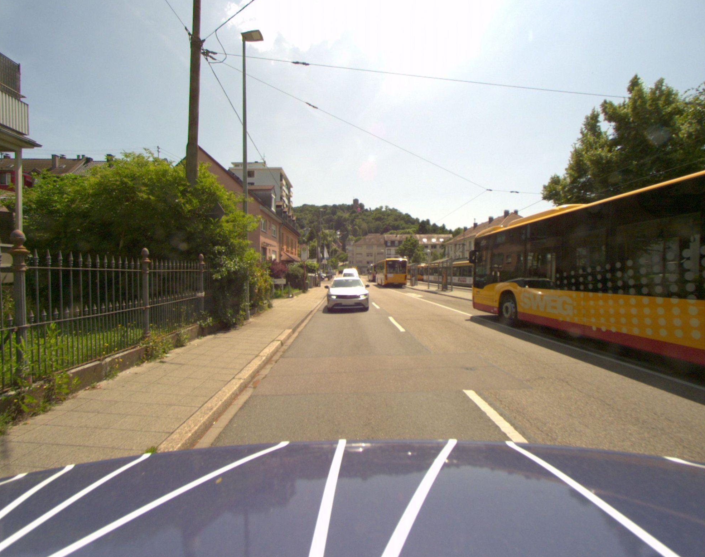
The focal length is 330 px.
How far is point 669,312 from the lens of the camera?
4.70 meters

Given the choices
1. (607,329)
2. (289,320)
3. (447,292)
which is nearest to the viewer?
(607,329)

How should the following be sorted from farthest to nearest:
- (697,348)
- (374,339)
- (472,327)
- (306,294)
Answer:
(306,294) → (472,327) → (374,339) → (697,348)

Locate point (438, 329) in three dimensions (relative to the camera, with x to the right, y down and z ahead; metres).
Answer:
(2.56, 1.53, 9.93)

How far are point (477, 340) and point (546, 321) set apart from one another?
1.54 metres

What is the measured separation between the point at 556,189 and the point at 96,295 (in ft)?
98.2

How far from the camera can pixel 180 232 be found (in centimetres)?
762

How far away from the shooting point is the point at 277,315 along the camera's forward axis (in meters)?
12.4

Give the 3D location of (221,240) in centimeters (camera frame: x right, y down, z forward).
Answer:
(-330, -94, 800)

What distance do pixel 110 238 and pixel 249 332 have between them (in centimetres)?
448

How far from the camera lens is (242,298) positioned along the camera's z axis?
8927 millimetres

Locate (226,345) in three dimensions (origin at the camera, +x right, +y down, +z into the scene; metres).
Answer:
(-2.79, 1.47, 7.07)

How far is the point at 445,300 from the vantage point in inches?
803

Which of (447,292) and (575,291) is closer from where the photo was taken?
(575,291)

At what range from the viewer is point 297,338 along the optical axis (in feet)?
28.7

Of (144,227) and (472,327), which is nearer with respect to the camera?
(144,227)

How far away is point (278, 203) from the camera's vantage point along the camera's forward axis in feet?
126

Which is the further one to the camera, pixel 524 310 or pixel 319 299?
pixel 319 299

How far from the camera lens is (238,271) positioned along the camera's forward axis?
8046 mm

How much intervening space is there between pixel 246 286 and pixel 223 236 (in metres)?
1.65

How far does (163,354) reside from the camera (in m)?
5.39

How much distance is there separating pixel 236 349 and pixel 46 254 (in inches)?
252

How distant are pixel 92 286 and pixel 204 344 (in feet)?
15.5
